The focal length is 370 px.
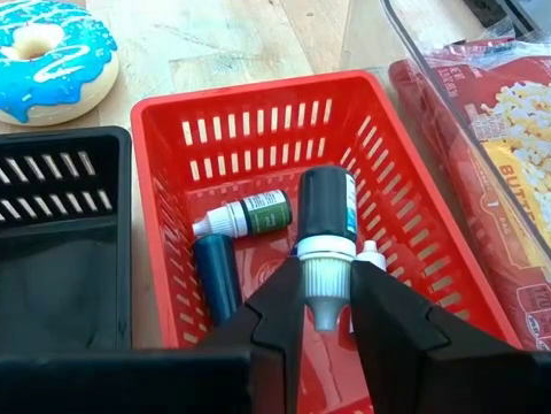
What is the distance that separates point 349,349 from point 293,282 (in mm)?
105

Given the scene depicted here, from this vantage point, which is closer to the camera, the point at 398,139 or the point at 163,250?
the point at 163,250

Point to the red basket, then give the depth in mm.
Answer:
[265,128], 186 mm

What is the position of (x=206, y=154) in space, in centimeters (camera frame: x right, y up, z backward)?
(-3.5, 2.6, -18.8)

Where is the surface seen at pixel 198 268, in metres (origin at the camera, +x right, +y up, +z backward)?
(-0.036, -0.029, -0.175)

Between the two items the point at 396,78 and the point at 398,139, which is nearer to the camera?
the point at 398,139

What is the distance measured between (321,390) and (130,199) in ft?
0.38

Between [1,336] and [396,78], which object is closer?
[1,336]

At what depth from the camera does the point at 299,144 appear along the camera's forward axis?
0.660 ft

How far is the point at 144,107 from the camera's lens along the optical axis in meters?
0.16

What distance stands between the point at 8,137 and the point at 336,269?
0.467 feet

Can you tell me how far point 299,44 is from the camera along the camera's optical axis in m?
0.27

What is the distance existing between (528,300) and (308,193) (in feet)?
0.36

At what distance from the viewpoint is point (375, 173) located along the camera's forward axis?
184mm

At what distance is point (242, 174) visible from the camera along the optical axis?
205 millimetres

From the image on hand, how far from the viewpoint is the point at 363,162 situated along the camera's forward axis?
7.60 inches

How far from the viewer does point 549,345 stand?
143mm

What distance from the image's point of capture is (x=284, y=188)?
0.21 metres
